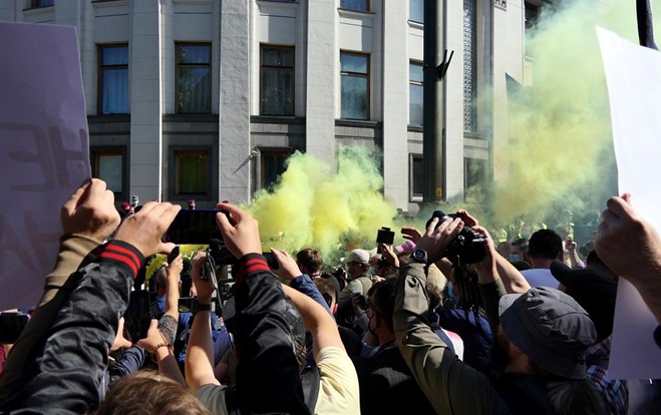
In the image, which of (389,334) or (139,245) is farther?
(389,334)

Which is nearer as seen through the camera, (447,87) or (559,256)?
(559,256)

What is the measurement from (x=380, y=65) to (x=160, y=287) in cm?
1654

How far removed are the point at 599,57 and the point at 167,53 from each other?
14106mm

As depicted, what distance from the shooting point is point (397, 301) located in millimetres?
2724

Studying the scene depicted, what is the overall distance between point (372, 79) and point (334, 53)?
1628 millimetres

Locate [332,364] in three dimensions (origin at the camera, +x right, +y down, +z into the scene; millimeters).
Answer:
(8, 620, 2667)

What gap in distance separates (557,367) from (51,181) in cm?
183

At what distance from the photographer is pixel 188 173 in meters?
20.9

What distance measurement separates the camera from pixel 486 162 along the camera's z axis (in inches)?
1006

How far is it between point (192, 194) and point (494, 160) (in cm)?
1166

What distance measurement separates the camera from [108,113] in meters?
21.0

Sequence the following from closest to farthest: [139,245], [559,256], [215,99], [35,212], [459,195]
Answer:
1. [139,245]
2. [35,212]
3. [559,256]
4. [215,99]
5. [459,195]

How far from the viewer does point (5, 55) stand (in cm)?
208

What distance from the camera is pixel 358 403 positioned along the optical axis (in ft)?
8.51

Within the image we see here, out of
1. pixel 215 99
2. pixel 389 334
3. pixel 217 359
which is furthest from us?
pixel 215 99

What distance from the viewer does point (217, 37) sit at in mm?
20679

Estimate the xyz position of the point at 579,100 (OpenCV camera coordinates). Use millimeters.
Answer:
(8568, -3680, 23069)

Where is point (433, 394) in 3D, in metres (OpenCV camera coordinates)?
(0.38, 0.69, 2.49)

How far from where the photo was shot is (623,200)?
174cm

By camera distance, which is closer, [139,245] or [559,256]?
[139,245]

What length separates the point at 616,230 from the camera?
172 cm

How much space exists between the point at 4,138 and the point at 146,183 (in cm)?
1878
